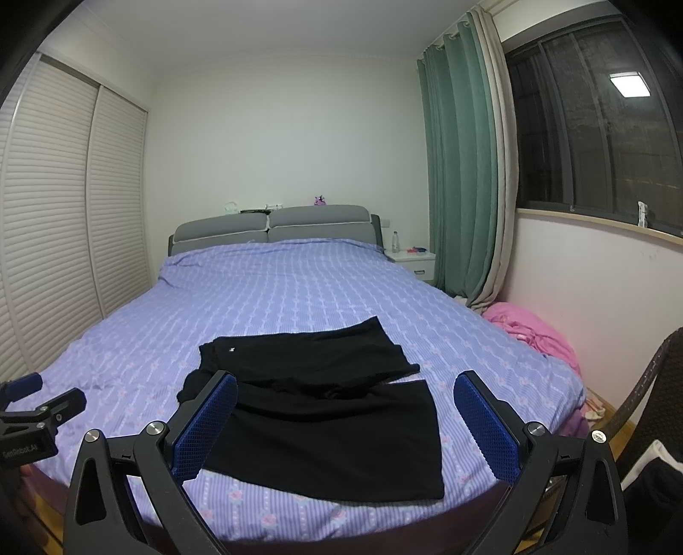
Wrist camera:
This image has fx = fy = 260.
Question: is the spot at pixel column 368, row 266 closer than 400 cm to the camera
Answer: Yes.

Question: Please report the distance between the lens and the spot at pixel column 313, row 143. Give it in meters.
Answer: About 2.152 m from the camera.

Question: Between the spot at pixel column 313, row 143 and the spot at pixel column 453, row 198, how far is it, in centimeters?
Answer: They're about 135.6 cm apart.

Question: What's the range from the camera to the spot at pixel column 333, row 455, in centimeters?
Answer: The spot at pixel column 333, row 455 sits about 36.8 cm away.

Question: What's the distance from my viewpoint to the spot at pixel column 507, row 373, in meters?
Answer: I'd say 0.524 m.

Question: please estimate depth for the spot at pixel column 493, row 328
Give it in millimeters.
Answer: It's roughly 759 mm from the lens.

